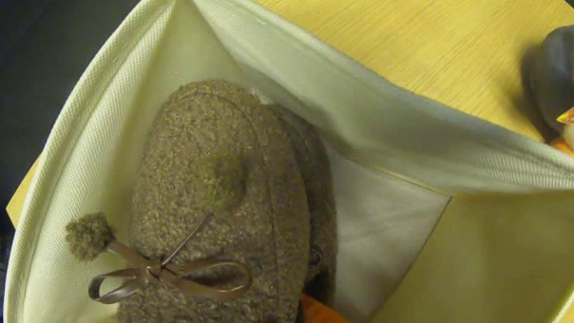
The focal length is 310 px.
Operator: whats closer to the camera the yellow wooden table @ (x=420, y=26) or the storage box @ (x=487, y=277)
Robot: The storage box.
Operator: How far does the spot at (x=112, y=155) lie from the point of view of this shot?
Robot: About 4.7 inches.
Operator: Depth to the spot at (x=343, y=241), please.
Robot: About 9.8 inches.
